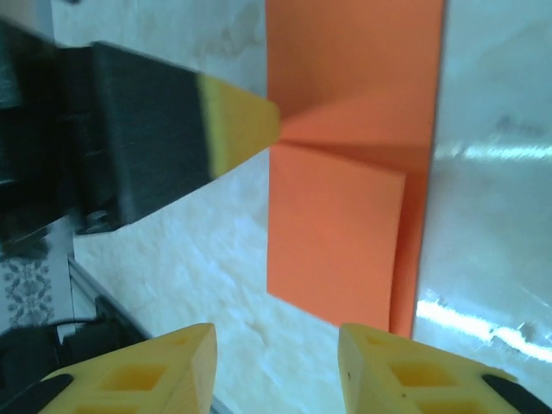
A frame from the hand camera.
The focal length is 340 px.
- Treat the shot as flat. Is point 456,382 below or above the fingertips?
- below
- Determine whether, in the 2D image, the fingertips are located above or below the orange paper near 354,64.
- below
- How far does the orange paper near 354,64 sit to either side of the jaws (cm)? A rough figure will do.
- 4 cm right
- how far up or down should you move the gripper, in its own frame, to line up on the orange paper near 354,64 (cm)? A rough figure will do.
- 7 cm up
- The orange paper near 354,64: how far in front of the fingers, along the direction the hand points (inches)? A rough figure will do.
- 4 in
